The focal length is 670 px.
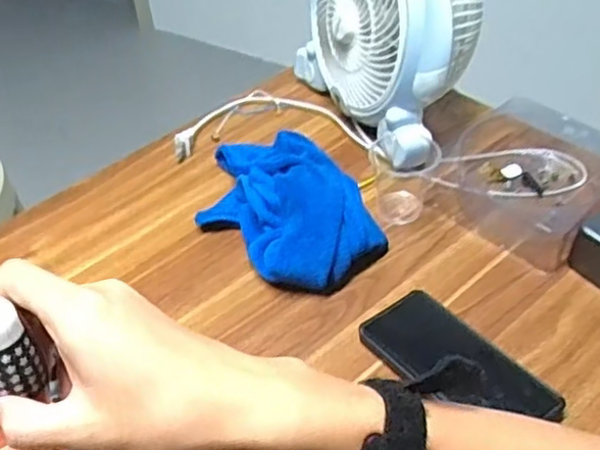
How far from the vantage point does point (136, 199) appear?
0.761 metres

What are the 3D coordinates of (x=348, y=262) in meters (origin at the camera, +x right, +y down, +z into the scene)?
(0.046, 0.038, 0.640)

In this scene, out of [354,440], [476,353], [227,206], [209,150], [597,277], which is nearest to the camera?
[354,440]

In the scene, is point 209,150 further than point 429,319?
Yes

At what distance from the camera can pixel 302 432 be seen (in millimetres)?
277

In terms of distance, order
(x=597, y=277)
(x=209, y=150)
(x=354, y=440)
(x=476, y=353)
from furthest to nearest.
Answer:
(x=209, y=150) → (x=597, y=277) → (x=476, y=353) → (x=354, y=440)

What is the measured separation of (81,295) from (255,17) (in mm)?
2270

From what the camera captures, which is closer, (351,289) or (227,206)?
(351,289)

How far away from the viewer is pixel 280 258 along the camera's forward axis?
0.630 metres

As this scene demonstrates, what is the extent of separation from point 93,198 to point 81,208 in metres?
0.022

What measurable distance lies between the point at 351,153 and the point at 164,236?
0.247 meters

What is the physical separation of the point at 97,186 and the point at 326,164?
28.2cm

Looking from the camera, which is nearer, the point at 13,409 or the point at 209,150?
the point at 13,409

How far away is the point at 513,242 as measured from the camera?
680mm

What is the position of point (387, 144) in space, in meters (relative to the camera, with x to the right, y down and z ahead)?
(0.097, -0.087, 0.772)

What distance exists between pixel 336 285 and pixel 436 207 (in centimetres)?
16.7

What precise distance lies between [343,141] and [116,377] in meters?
0.595

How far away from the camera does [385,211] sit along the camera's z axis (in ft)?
2.391

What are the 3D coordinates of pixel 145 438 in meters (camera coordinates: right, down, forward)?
(-0.066, 0.090, 0.271)

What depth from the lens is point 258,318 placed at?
2.015 feet

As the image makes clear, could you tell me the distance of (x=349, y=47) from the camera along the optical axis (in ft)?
2.571

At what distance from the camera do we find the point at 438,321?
0.583m

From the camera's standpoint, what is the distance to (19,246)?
0.698 metres
